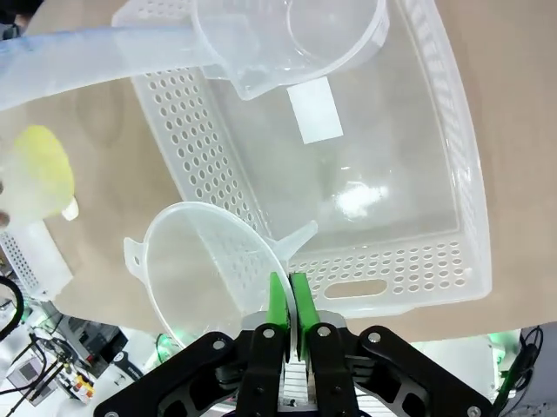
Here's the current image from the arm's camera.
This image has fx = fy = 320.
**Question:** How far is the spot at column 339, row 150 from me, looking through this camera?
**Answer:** 0.261 metres.

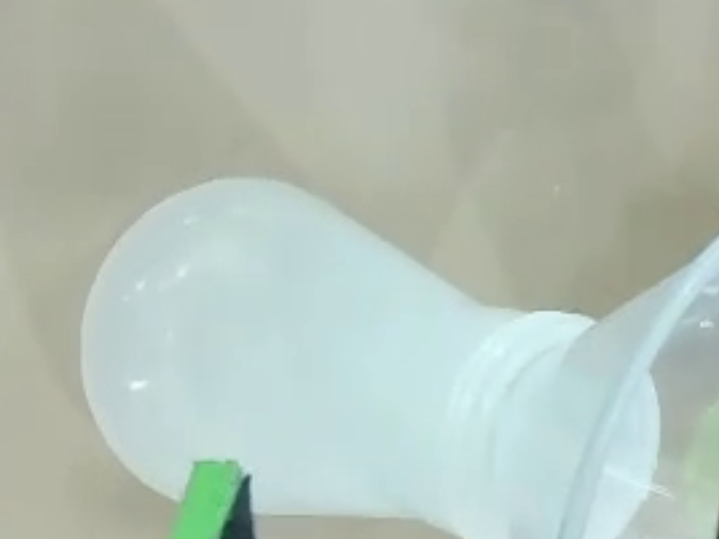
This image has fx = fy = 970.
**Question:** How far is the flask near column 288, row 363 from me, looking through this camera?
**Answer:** 0.320 metres.

